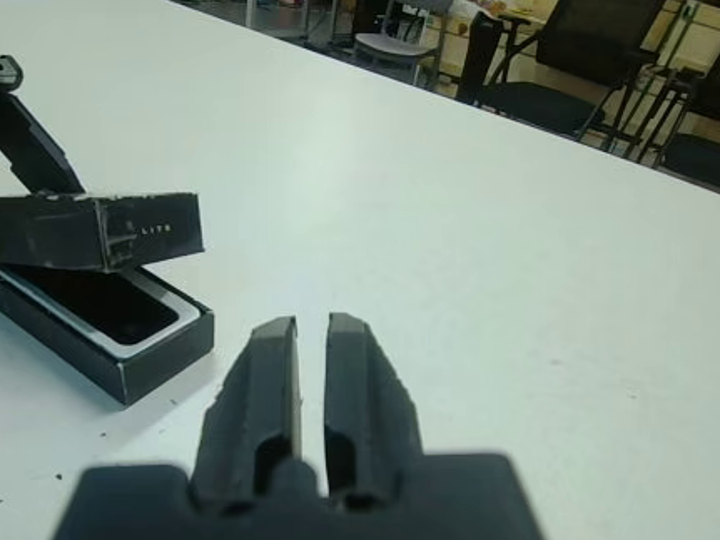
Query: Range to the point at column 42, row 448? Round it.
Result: 0.16 m
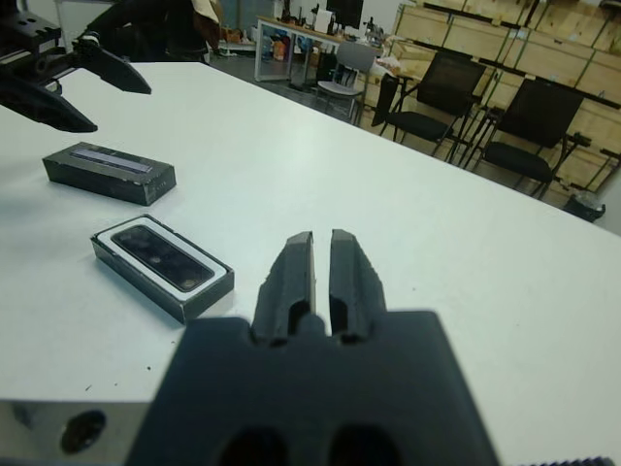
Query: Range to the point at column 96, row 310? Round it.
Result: 0.20 m
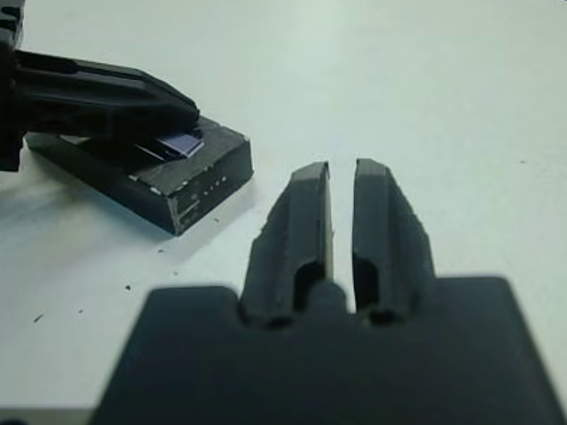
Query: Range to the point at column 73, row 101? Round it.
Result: 0.19 m
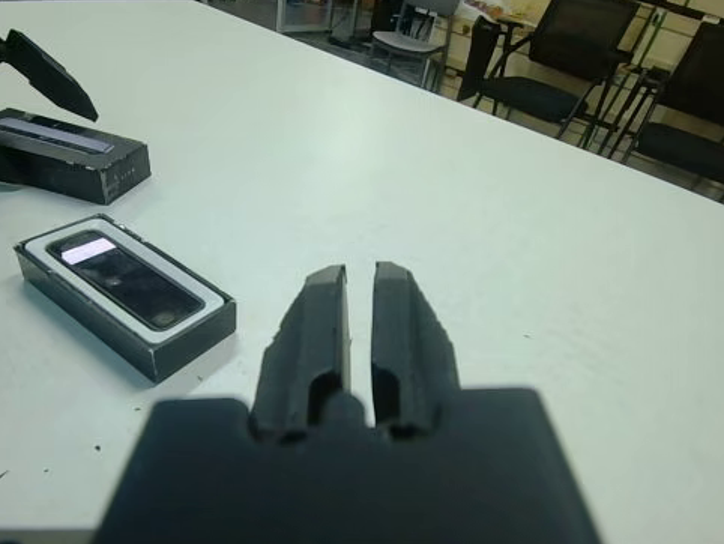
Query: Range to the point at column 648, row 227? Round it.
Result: 0.44 m
